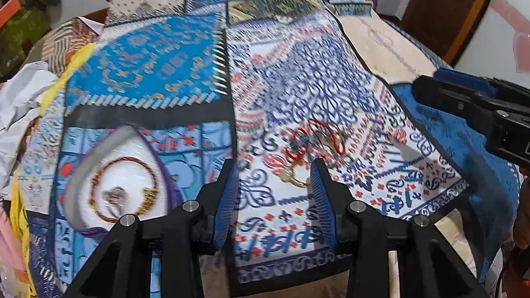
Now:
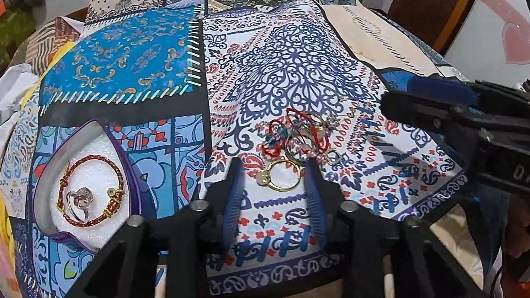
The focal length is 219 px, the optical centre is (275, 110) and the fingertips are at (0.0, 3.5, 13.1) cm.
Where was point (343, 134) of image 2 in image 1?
[357, 142]
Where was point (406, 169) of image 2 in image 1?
[412, 174]
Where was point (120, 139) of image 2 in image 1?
[150, 142]
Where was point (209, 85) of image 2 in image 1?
[234, 94]
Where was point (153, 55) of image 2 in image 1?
[179, 62]
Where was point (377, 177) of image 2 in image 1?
[386, 181]
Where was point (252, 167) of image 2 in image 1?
[276, 166]
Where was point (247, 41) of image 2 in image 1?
[269, 52]
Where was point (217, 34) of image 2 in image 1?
[241, 45]
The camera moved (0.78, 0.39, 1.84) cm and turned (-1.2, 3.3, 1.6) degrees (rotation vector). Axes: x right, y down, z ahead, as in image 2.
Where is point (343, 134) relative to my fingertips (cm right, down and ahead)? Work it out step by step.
Match in image 1: (357, 142)
Lens distortion: small
With the camera's turn undone = (357, 142) rotated by (1.2, -3.3, -1.6) degrees = (343, 135)
Parallax in y = 135 - 134 = 1 px, too small to triangulate
Depth ≈ 14.1 cm
Right of the camera = (x - centre x) × depth / focal length = (343 - 275) × 14.1 / 219 = 4.4 cm
Down from the camera = (y - centre y) × depth / focal length = (134 - 110) × 14.1 / 219 = 1.5 cm
Offset = (right, down, depth) - fingertips = (4.4, 1.5, 14.1) - (0.0, 3.5, 13.1) = (4.4, -2.0, 1.0) cm
If I closed now, would that point be between the fingertips? maybe
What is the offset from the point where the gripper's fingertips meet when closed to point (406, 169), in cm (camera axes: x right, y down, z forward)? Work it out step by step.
Match in image 1: (412, 174)
Lens distortion: too large to triangulate
Depth ≈ 11.7 cm
Right of the camera ≈ 8.3 cm
Down from the camera ≈ 3.7 cm
Offset = (right, down, depth) - fingertips = (8.3, 3.7, 11.7) - (0.0, 3.5, 13.1) = (8.3, 0.2, -1.4) cm
If I closed now, would that point be between the fingertips? no
